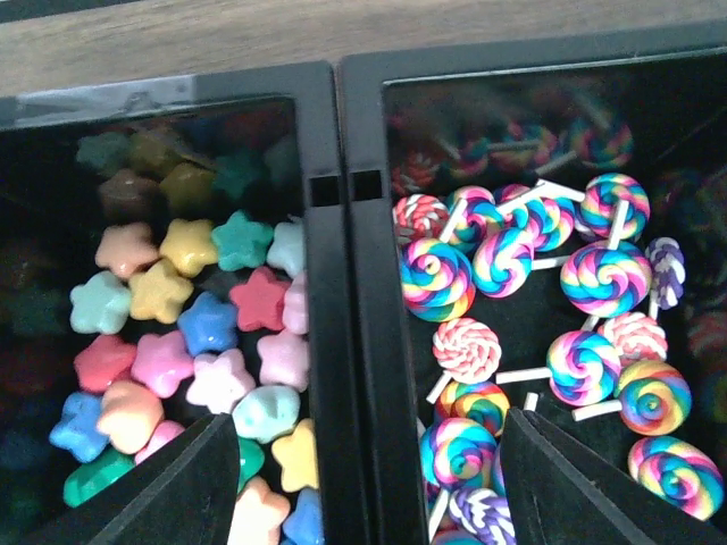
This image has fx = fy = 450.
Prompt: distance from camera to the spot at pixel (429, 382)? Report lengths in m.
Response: Approx. 0.162 m.

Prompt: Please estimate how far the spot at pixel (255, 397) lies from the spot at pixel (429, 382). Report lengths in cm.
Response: Approx. 6.2 cm.

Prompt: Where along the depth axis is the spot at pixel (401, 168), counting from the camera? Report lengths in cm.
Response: Approx. 14.3 cm.

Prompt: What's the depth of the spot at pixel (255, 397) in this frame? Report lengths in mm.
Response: Approx. 148 mm.

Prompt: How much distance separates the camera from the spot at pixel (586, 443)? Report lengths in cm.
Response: Approx. 15.6 cm.

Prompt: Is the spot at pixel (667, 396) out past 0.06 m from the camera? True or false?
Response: True.

